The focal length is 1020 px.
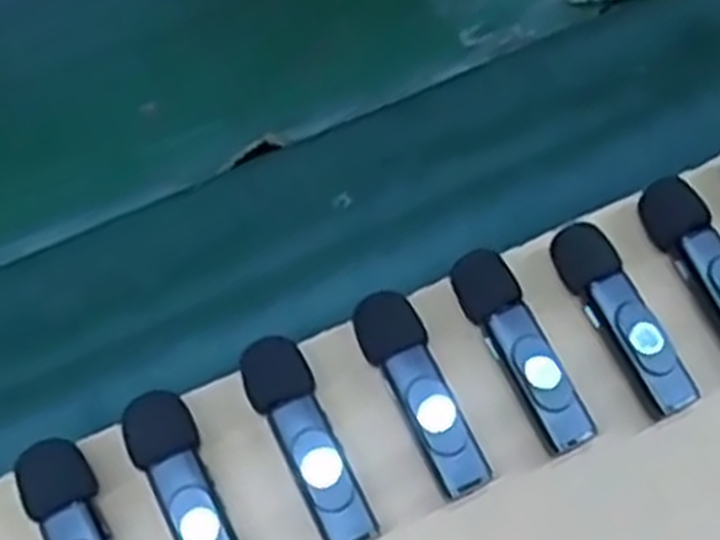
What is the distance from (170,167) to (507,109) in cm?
12.4

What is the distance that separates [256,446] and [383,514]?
4.2cm

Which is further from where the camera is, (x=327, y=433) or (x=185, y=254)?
(x=185, y=254)

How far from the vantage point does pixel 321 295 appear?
324 millimetres

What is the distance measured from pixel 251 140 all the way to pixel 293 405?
11.5 cm

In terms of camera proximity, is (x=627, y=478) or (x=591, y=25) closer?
(x=627, y=478)

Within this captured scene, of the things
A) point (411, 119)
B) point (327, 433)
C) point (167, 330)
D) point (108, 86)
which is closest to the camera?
point (327, 433)

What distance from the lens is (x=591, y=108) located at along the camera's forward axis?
0.355 m

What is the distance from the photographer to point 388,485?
30.0 cm

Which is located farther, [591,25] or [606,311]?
[591,25]

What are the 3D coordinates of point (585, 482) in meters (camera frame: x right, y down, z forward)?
(0.067, 0.063, 0.300)

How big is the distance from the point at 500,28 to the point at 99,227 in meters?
0.166

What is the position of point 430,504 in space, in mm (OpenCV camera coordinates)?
(21, 68, 298)

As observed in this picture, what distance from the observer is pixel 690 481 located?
30.0 centimetres

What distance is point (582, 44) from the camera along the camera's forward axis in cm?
38.6

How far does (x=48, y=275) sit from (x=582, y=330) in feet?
0.573

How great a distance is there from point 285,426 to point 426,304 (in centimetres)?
5.9

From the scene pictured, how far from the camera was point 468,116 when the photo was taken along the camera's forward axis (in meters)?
0.356

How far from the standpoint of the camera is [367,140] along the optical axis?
357 mm

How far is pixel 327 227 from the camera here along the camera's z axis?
33.8 centimetres

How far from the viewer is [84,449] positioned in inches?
11.58

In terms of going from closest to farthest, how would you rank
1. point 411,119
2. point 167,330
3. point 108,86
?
point 167,330 → point 411,119 → point 108,86

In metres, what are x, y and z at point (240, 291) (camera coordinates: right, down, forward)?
(-0.039, 0.007, 0.329)
